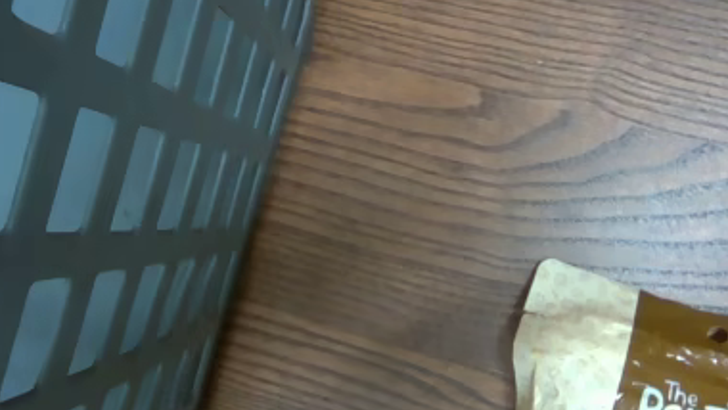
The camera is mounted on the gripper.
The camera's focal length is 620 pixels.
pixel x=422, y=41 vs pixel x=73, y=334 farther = pixel x=422, y=41
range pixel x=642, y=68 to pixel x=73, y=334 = 23.8 cm
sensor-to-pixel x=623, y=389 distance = 23.1 cm
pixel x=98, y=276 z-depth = 16.1 cm
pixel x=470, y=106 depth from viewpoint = 27.9 cm
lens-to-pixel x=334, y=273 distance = 28.9 cm
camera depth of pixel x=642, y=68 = 26.4 cm
